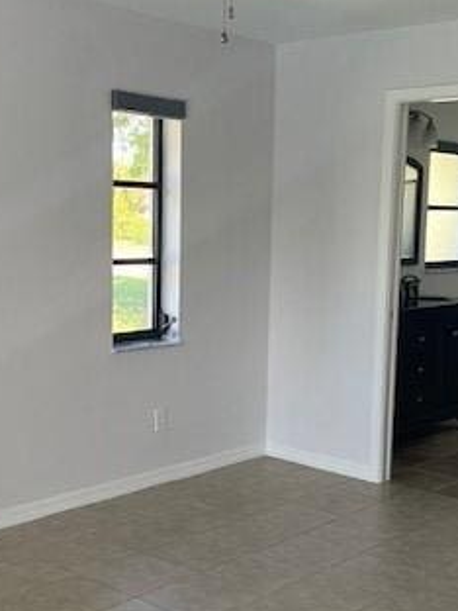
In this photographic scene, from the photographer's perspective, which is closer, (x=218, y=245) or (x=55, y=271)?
(x=55, y=271)

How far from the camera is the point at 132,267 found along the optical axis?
4.97 metres

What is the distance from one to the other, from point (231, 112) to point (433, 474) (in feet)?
7.69

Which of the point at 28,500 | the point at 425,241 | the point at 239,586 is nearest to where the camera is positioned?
the point at 239,586

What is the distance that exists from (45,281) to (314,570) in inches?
70.9

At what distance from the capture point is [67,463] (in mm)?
4605

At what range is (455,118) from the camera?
6.91 meters

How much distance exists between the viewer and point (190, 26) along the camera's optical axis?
16.3 feet

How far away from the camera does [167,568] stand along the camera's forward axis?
3.85 meters

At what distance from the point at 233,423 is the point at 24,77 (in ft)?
7.58

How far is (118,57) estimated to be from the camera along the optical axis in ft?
15.2

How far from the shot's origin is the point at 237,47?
17.3 ft

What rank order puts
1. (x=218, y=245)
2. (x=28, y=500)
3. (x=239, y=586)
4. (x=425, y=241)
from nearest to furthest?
(x=239, y=586) → (x=28, y=500) → (x=218, y=245) → (x=425, y=241)

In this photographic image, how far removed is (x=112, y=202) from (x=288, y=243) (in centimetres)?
124

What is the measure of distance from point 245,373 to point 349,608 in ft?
7.21

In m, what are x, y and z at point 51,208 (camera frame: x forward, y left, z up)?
(4.42, 0.82, 0.45)

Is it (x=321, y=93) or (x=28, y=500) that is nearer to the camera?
(x=28, y=500)

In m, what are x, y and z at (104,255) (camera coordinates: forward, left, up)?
(4.68, 0.61, 0.25)

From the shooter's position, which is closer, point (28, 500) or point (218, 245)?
point (28, 500)

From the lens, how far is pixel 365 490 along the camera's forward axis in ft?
16.5

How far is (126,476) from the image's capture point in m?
4.89

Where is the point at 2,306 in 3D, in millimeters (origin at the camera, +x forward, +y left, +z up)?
(4262, 1015, -5)

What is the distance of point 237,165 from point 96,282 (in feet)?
3.89
